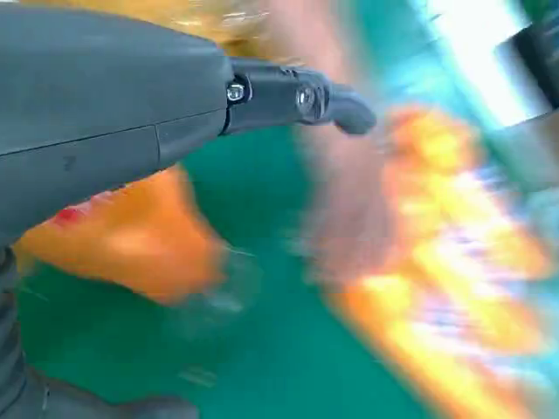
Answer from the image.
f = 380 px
**Question:** Is the spot at (230, 271) or the spot at (295, 147) the nearer one?
**Answer:** spot at (230, 271)

**Question:** what's the real distance the spot at (403, 309) to the spot at (470, 275)
(in meters) Just the number.
**Answer:** 0.105

**Question:** Tell me whether the spot at (534, 117) is closer to the camera than the spot at (468, 289). (Y/N)
**Answer:** N

**Question:** Give me the depth of the spot at (470, 275). (in meters) Just the number.
**Answer:** 0.390

